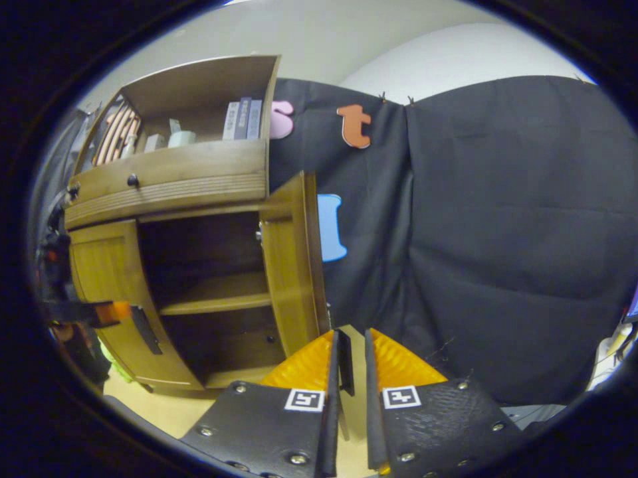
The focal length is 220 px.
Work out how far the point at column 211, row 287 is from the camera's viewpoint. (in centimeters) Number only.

50.6

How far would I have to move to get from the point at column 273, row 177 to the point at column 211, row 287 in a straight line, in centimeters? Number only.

49.0

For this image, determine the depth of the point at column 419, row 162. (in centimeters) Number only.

82.8

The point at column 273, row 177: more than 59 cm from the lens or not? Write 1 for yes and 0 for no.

1

